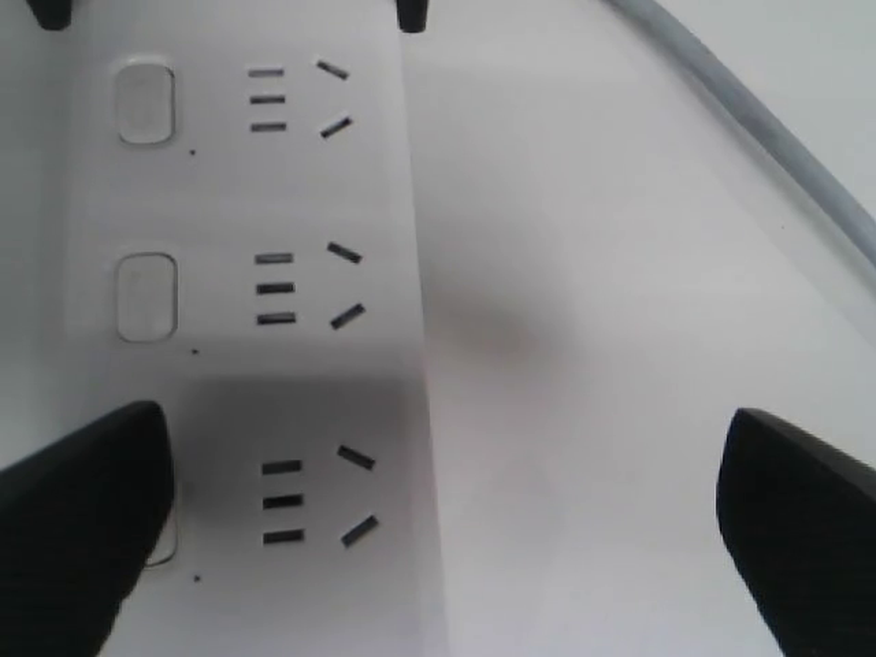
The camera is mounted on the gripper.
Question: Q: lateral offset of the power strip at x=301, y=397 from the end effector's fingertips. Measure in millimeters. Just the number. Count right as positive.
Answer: -29

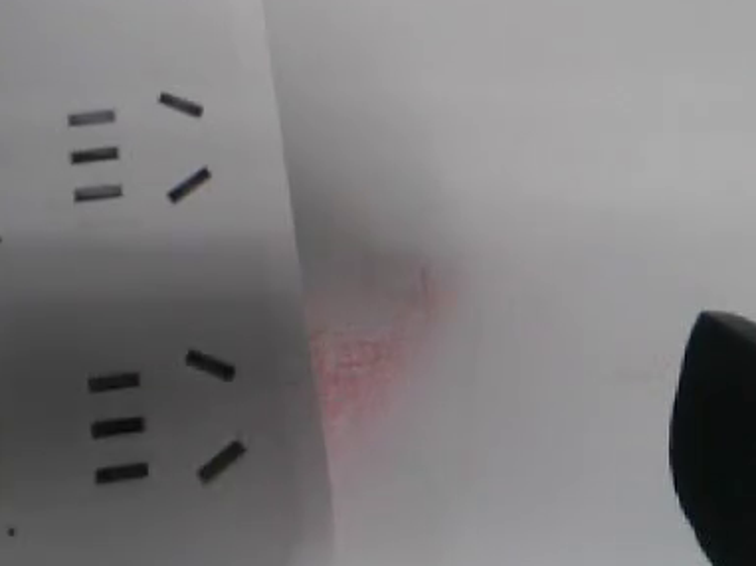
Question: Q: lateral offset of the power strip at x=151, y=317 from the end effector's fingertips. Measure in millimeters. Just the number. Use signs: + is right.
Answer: -19

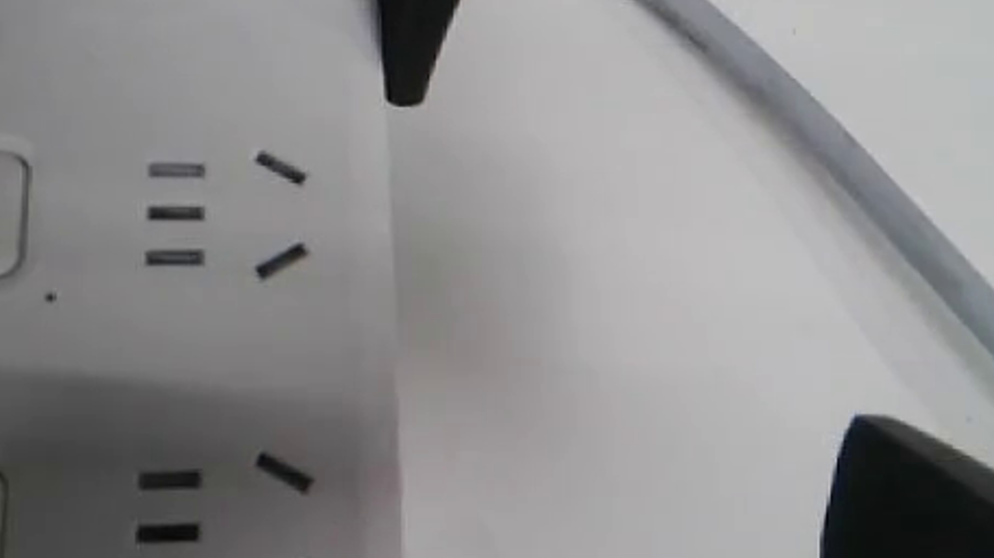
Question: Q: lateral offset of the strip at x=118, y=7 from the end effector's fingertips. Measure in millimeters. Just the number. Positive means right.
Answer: -38

